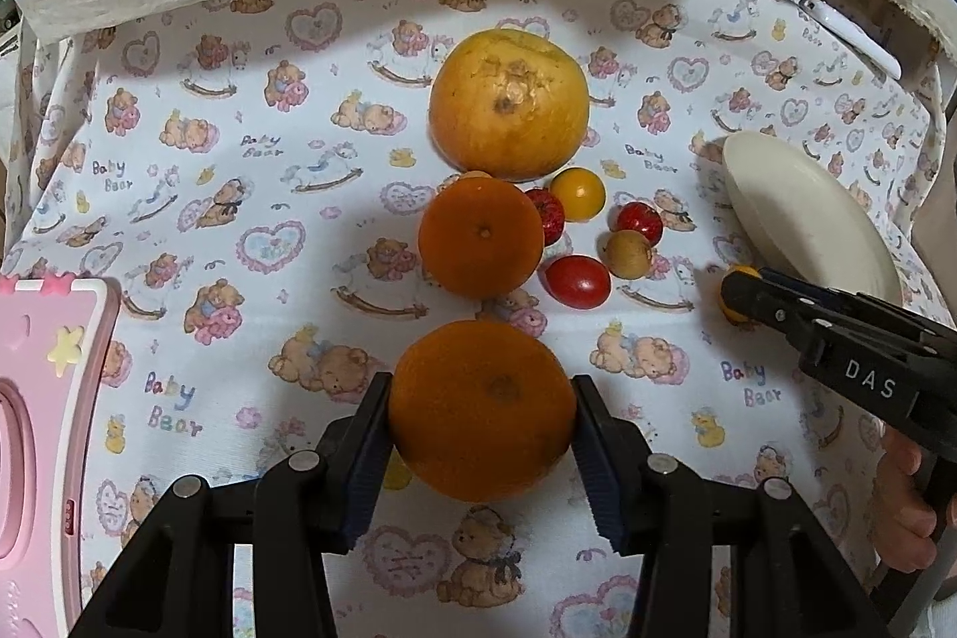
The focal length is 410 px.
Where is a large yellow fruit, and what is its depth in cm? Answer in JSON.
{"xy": [508, 104], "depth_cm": 17.7}
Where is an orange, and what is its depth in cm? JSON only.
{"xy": [481, 409], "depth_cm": 9.0}
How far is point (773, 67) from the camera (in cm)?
24.0
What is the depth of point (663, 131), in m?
0.281
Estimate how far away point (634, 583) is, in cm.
11.0
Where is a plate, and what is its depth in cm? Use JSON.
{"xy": [809, 218], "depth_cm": 25.2}
